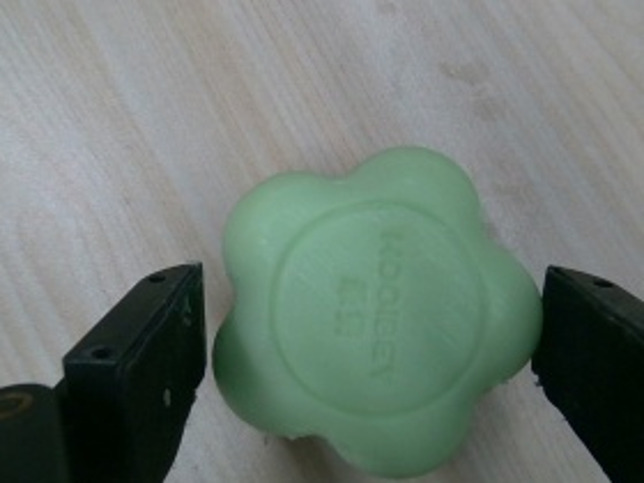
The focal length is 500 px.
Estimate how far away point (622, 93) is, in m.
0.130
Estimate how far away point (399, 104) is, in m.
0.128
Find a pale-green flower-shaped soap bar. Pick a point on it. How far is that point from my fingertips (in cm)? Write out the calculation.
Where the fingertips would meet: at (360, 286), depth ≈ 11.2 cm
Pale-green flower-shaped soap bar: at (385, 320), depth ≈ 9.0 cm
Forward = object depth − fingertip depth = 9.0 − 11.2 = -2.2 cm
Right of the fingertips ≈ 0.3 cm
Down from the fingertips ≈ 0.5 cm
Straight-line distance = √(forward² + right² + down²) = √((-2.2)² + 0.3² + 0.5²) = 2.3 cm
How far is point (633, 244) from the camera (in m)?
0.128
